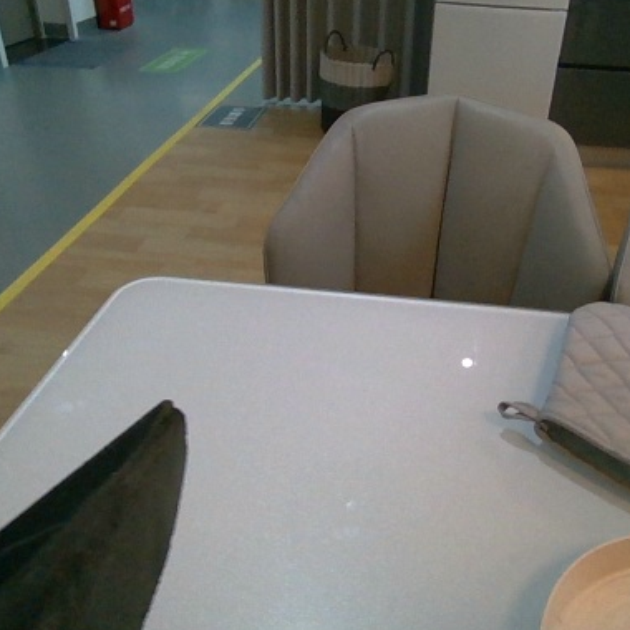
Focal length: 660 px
<question>Work out how much the end effector should move sideways and vertically to point at the plate at (625, 612).
(a) right by 17 centimetres; down by 34 centimetres
(b) left by 17 centimetres; down by 34 centimetres
(c) right by 17 centimetres; up by 34 centimetres
(d) left by 17 centimetres; up by 34 centimetres</question>
<answer>(a) right by 17 centimetres; down by 34 centimetres</answer>
<question>gripper pushed 10 centimetres where it points... still short of the plate at (625, 612)?
(a) Yes
(b) No</question>
<answer>(a) Yes</answer>
